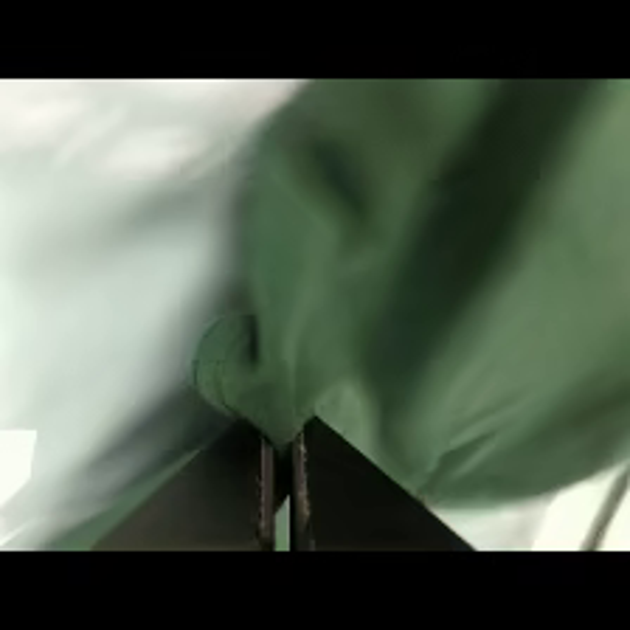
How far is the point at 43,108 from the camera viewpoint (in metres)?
0.160
